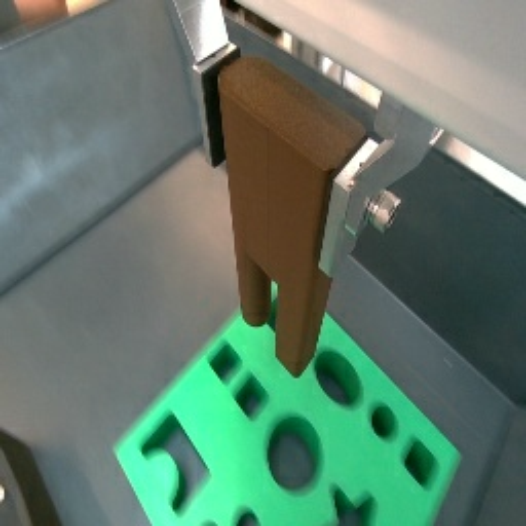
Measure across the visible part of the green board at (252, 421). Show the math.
Physical size ≈ 29.2 cm
Opposite edges: (138, 421), (428, 421)
Apparent size = 428 - 138 = 290 px
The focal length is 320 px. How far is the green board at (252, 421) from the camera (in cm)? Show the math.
Distance from the camera = focal length · physical size / apparent size = 320 · 29.2 / 290 = 32.2 cm
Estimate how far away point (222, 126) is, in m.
0.14
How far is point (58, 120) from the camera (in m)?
0.43
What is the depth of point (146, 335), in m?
0.41
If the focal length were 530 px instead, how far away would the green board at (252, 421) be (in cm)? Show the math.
Distance from the camera = focal length · physical size / apparent size = 530 · 29.2 / 290 = 53.4 cm
